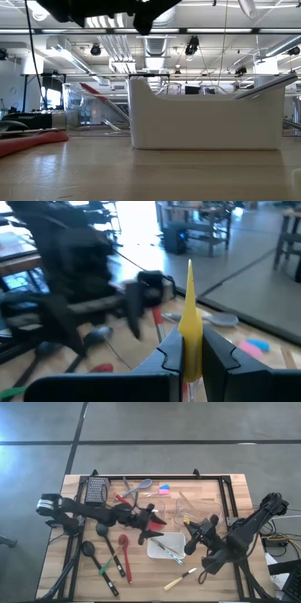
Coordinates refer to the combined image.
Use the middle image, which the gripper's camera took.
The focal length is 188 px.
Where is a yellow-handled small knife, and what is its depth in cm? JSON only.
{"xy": [190, 335], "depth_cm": 9.2}
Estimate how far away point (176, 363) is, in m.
0.065
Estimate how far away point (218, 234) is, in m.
3.695
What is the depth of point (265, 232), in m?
4.361
